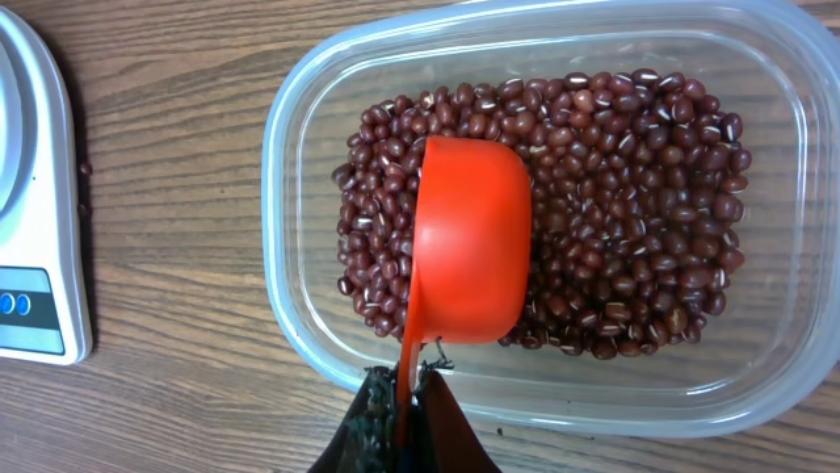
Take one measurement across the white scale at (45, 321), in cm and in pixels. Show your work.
Physical size ≈ 18.8 cm
Edges: (45, 47), (45, 361)
Size in the image = 361 - 47 = 314 px
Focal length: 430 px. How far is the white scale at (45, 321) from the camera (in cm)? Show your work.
Depth = focal length * physical size / size in the image = 430 * 18.8 / 314 = 25.7 cm
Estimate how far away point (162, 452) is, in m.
0.260
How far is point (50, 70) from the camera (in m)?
0.243
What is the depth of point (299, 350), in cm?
13.9
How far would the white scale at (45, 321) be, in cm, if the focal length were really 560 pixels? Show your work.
Depth = focal length * physical size / size in the image = 560 * 18.8 / 314 = 33.5 cm
